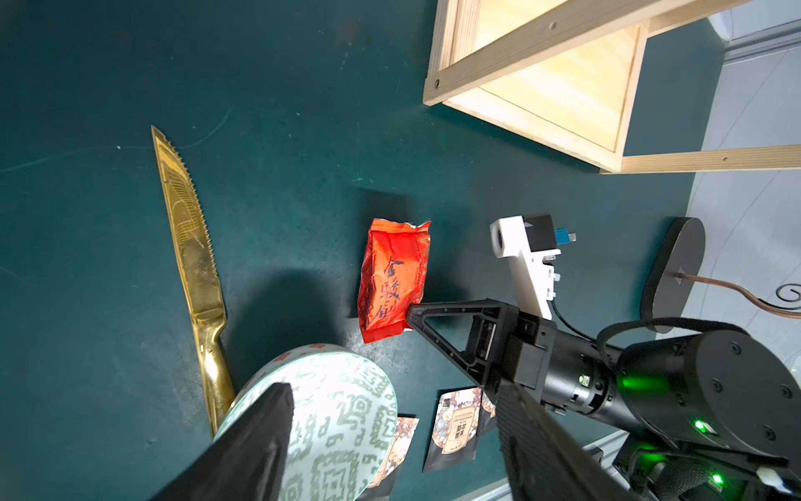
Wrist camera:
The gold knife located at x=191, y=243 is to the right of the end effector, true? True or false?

False

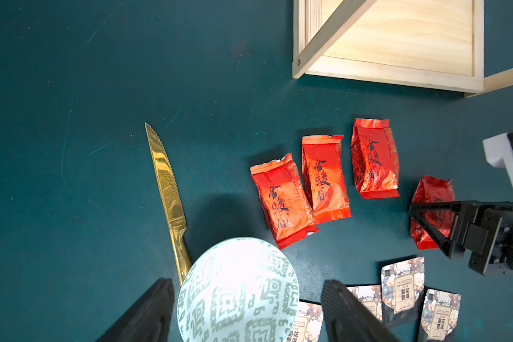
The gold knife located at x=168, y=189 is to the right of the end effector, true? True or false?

False

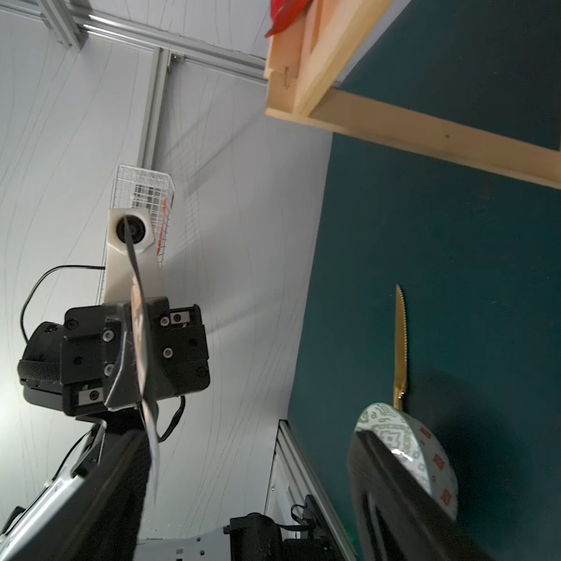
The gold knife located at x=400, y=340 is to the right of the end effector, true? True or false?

True

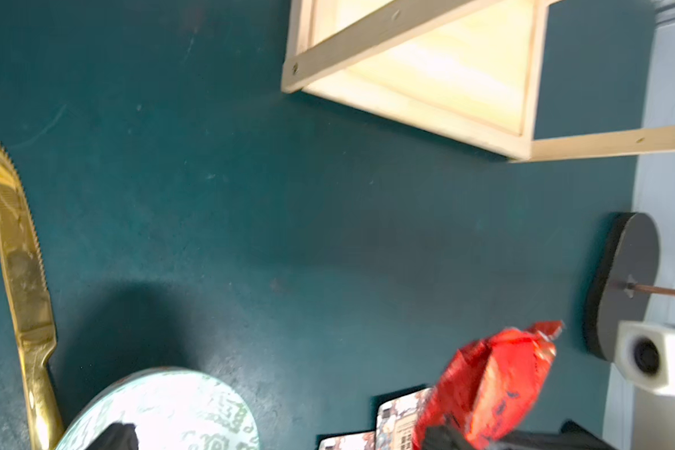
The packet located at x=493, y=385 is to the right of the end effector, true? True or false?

True

